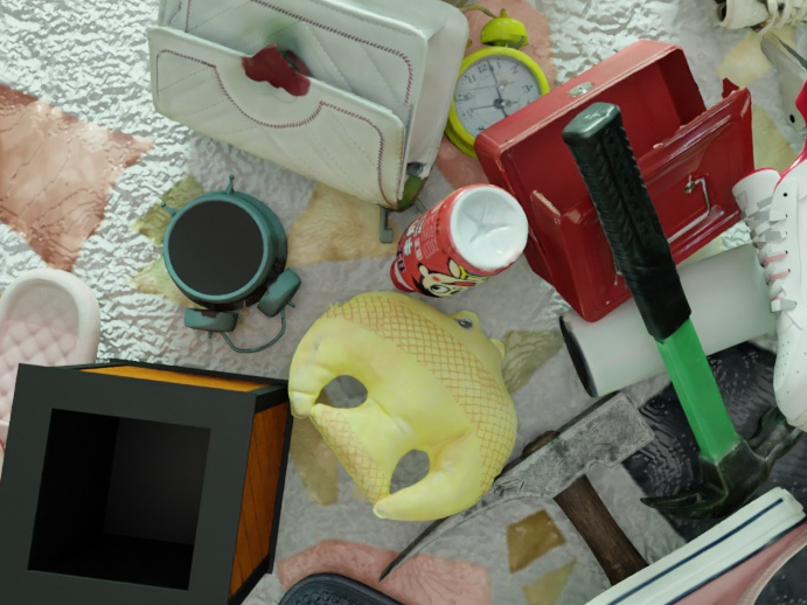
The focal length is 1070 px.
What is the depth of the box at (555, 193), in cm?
73.6
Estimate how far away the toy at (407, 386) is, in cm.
74.7
